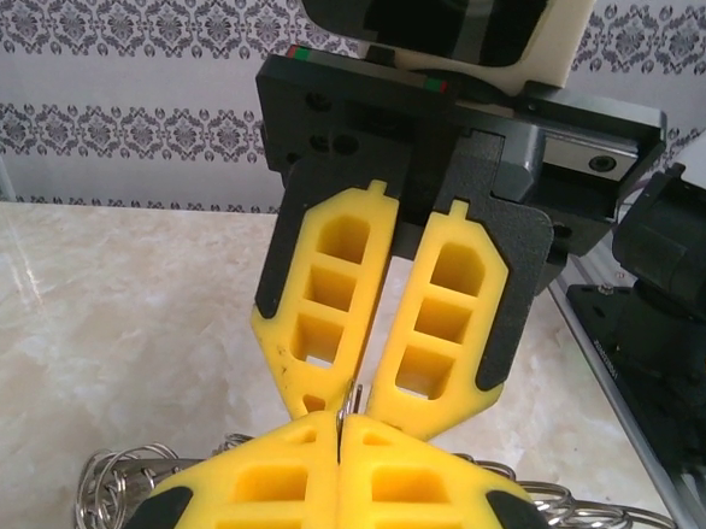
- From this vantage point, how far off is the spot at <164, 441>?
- Depth: 30.9 centimeters.
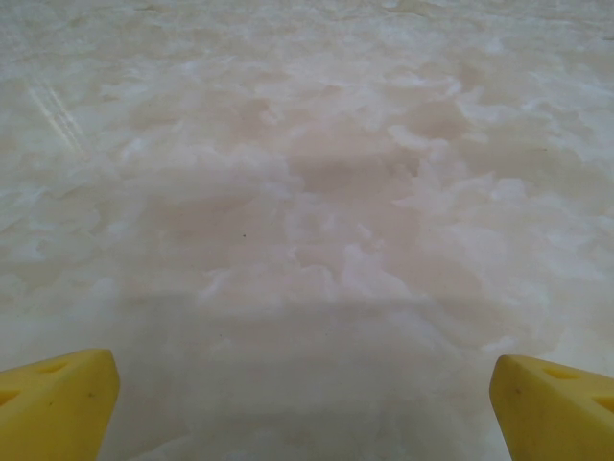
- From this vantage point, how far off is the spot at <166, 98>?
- Depth: 24.4 centimeters.
